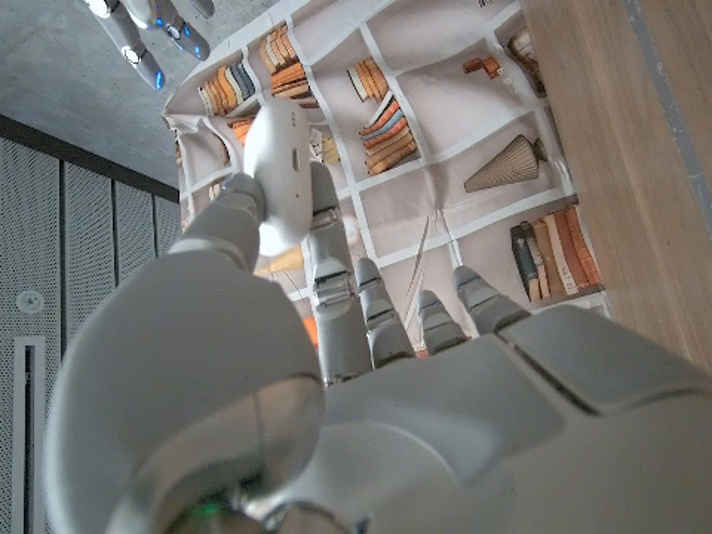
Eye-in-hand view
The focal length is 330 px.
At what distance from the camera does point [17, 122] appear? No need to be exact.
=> approx. 1128 mm
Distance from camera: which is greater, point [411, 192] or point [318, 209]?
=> point [411, 192]
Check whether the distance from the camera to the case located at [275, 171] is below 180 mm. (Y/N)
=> Y
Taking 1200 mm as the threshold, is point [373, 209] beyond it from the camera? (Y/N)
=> N
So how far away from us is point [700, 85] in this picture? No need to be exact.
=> approx. 267 mm
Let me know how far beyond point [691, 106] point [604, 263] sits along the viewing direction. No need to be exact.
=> approx. 220 mm
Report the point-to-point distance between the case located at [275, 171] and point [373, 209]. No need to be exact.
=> approx. 538 mm
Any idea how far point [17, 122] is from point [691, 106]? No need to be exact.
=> approx. 1725 mm
